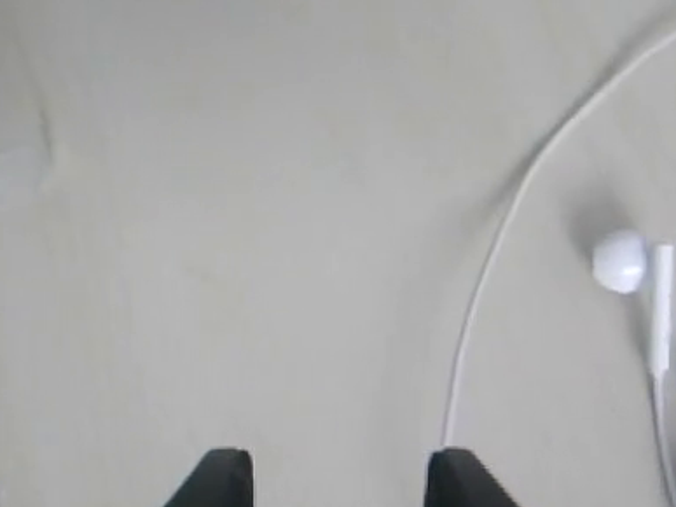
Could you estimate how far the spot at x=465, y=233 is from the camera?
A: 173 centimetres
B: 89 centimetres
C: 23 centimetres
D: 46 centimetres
C
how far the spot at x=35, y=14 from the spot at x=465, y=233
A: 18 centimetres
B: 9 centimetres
A
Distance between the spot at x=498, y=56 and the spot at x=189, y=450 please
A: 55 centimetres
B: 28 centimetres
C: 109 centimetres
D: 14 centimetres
D
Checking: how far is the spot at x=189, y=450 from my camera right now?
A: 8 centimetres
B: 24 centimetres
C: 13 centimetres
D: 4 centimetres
B
